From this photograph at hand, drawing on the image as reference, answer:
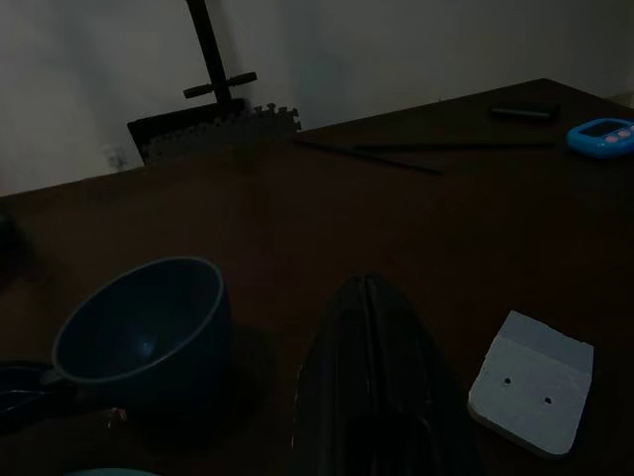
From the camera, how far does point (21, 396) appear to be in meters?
0.20

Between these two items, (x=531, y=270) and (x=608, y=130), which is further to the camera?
(x=608, y=130)

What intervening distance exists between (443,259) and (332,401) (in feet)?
0.85

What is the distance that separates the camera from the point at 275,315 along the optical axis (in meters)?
0.29

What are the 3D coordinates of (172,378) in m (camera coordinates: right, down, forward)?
(-0.069, 0.070, 0.195)

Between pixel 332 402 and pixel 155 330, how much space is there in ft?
0.74

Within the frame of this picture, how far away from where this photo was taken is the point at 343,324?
0.263 feet

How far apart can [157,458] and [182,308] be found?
8.7cm

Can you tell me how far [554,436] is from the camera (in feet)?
0.59

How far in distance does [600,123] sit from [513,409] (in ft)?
1.13

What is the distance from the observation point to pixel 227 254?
1.200 ft

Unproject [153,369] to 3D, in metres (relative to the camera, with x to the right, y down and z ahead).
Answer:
(-0.075, 0.062, 0.186)

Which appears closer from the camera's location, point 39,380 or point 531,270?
point 39,380

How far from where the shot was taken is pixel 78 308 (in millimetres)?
234

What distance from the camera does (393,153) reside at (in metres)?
0.47

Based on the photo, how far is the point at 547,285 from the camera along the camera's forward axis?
26.6cm

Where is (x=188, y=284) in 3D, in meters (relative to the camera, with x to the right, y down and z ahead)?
(-0.082, 0.033, 0.261)

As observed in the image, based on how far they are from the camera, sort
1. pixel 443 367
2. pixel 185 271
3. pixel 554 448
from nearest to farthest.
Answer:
pixel 443 367
pixel 554 448
pixel 185 271

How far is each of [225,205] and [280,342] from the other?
22.0cm

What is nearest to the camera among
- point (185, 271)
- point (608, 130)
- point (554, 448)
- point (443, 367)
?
point (443, 367)

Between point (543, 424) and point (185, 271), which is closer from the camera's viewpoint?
point (543, 424)

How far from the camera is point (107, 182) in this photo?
55.9 cm
